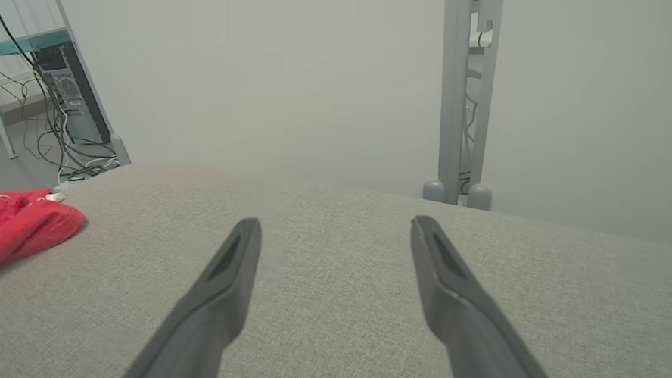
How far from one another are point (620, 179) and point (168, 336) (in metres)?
0.642

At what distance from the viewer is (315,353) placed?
0.231 meters

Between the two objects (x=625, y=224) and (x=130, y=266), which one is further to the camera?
(x=625, y=224)

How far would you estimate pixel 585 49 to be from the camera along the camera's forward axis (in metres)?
0.483

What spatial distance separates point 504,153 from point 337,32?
336 millimetres

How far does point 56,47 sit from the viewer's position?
149.1 cm

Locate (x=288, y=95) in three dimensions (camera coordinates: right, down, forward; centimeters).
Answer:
(-9.6, -18.4, 73.5)

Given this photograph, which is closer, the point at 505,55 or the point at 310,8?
the point at 505,55

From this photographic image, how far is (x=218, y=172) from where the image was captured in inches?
20.33

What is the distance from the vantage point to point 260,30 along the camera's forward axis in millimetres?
691

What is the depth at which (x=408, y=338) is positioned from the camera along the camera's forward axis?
0.234m

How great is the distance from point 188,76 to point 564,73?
0.728 metres

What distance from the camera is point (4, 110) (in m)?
2.189

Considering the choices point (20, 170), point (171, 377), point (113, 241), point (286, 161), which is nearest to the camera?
point (171, 377)

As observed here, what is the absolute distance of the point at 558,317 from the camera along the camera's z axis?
0.240 meters

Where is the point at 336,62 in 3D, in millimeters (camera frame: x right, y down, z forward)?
(-2, -220, 653)

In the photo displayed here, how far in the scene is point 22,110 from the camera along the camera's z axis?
7.524 feet

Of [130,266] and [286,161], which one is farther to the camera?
[286,161]

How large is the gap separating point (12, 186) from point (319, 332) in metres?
1.750

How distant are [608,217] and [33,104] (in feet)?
9.956

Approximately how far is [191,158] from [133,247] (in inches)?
26.56

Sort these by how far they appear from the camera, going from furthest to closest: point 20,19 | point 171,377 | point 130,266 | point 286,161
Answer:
point 20,19 > point 286,161 > point 130,266 > point 171,377

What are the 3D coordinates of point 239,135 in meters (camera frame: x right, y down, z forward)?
(-0.225, -0.121, 0.856)
